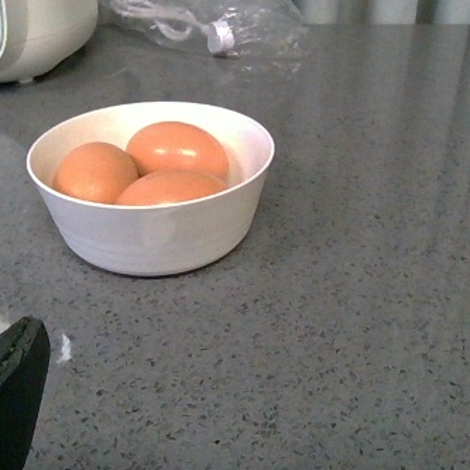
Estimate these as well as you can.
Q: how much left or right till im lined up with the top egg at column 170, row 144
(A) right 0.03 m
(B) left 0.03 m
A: (B)
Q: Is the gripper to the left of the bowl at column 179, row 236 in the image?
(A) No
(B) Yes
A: (A)
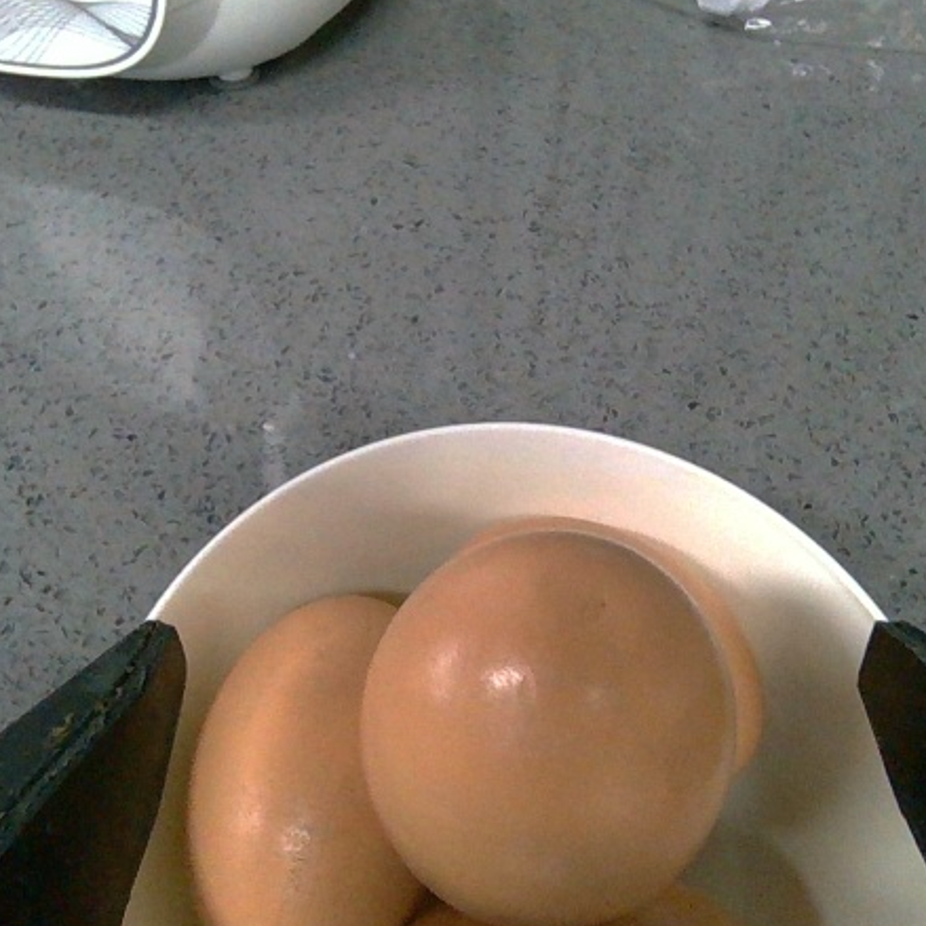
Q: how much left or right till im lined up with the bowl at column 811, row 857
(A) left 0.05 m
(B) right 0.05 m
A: (B)
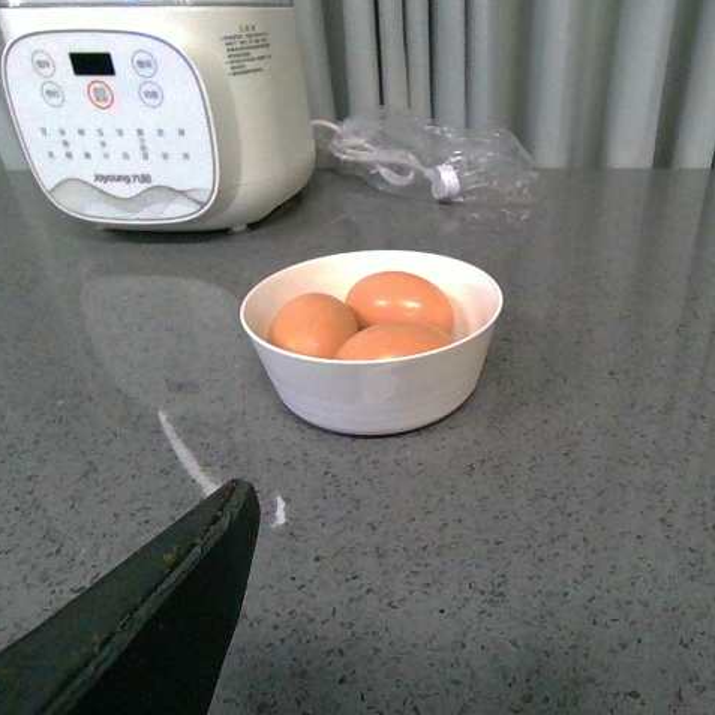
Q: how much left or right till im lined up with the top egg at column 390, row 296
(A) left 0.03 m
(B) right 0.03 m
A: (A)
